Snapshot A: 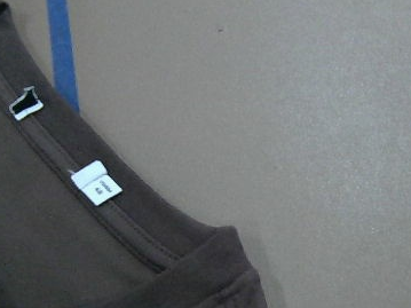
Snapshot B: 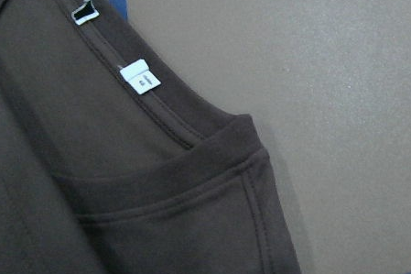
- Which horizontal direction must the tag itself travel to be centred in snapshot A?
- Right
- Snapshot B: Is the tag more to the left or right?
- Left
